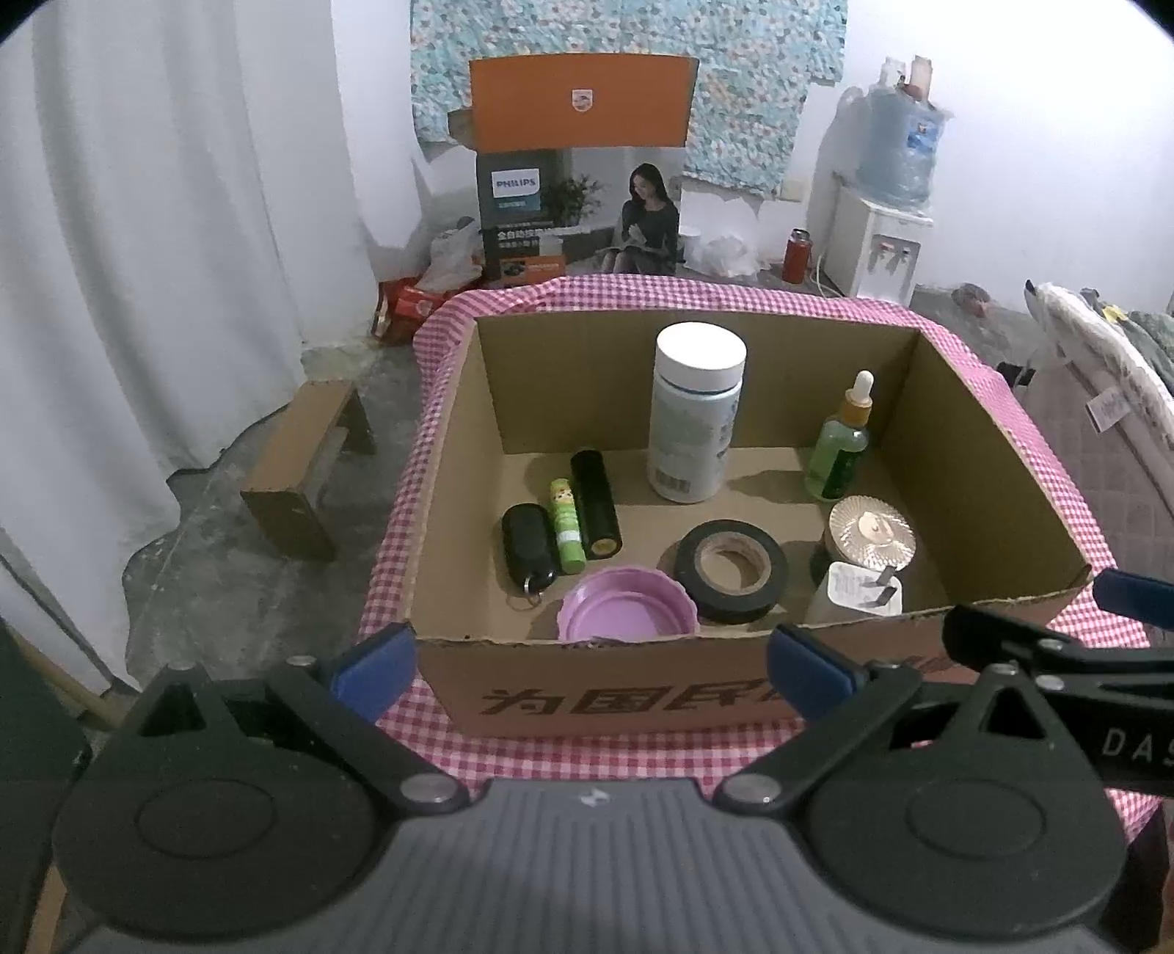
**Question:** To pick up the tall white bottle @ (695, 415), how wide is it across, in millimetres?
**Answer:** 49 mm

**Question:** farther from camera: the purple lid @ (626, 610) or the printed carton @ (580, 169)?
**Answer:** the printed carton

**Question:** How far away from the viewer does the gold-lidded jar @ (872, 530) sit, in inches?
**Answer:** 11.6 in

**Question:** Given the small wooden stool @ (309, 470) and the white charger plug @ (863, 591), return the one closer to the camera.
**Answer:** the white charger plug

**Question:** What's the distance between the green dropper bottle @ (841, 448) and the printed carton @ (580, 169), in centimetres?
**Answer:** 95.9 cm

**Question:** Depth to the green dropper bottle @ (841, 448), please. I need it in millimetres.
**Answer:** 331 mm

